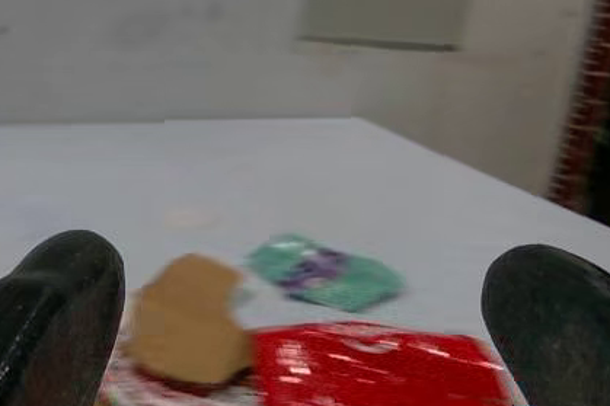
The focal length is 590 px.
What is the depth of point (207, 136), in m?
0.815
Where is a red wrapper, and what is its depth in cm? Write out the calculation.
Pixel: (366, 386)
Edges: (259, 386), (502, 386)
Span in pixels = 502 − 259 = 243 px
Physical span ≈ 10.9 cm
Depth = focal length × physical span ÷ span in pixels = 590 × 10.9 ÷ 243 = 26.5 cm
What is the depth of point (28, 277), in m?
0.077
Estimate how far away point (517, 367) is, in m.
0.094
